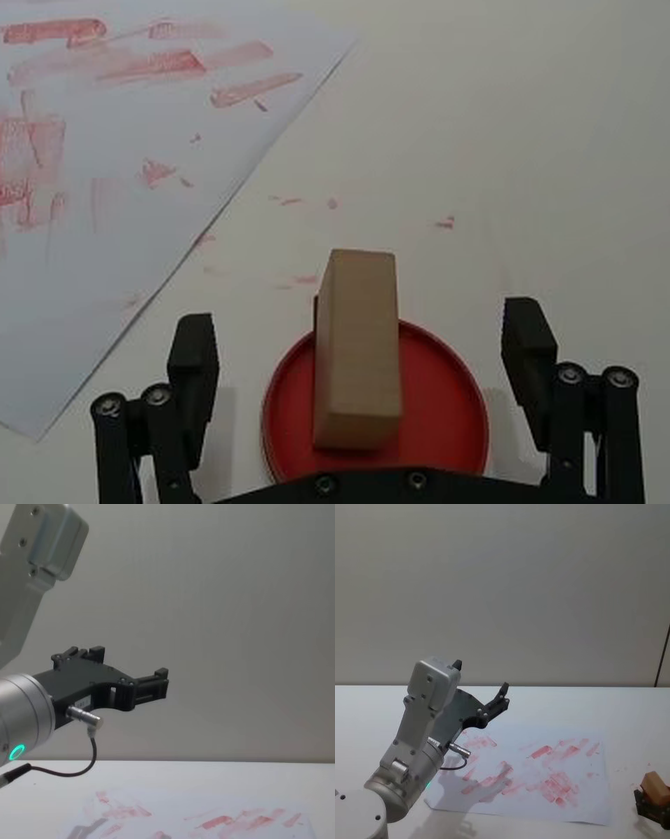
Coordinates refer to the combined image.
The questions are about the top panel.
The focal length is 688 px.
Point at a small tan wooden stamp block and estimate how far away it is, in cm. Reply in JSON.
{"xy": [357, 346], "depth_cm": 17.5}
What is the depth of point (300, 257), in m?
0.24
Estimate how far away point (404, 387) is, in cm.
20.2
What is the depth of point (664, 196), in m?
0.28
